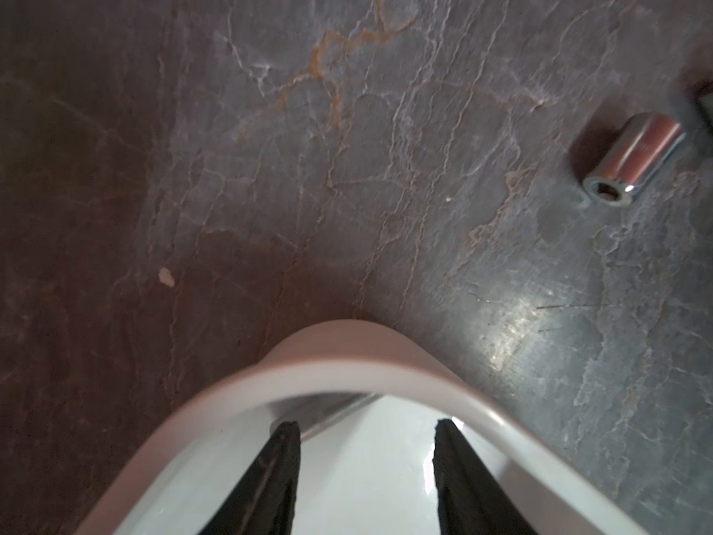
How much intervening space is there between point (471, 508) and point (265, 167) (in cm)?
11.3

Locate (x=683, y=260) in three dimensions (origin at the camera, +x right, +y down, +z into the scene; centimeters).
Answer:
(13.2, -0.3, 11.7)

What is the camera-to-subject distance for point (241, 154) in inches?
4.41

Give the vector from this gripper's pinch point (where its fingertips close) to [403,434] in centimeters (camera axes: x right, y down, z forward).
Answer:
(1.6, 1.4, 2.7)

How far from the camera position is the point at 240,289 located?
0.389 feet

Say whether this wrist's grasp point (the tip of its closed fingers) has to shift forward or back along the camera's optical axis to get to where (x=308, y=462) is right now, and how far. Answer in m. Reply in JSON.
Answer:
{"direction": "forward", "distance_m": 0.028}

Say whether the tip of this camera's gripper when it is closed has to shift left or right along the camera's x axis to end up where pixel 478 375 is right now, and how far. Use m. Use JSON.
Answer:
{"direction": "right", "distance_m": 0.047}

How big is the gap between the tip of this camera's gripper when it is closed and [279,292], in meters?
0.057

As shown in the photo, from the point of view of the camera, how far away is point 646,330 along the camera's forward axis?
4.74 inches

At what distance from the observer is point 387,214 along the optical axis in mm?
115

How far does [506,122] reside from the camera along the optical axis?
0.361 ft

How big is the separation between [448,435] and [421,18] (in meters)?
0.129

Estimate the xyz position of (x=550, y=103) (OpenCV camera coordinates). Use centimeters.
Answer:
(7.2, -5.7, 10.9)

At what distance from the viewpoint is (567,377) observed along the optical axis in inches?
4.85

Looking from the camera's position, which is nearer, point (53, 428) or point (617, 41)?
point (617, 41)

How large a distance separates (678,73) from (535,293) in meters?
0.092

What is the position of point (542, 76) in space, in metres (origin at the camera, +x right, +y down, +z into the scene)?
(0.069, -0.066, 0.108)

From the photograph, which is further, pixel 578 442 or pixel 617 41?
pixel 578 442

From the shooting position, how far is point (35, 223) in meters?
0.116

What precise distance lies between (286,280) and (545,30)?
0.128 m

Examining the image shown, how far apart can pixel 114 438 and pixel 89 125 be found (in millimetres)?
114

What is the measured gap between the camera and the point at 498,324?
0.120 metres

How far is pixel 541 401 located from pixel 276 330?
0.114m

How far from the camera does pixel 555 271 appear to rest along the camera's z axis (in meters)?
0.117
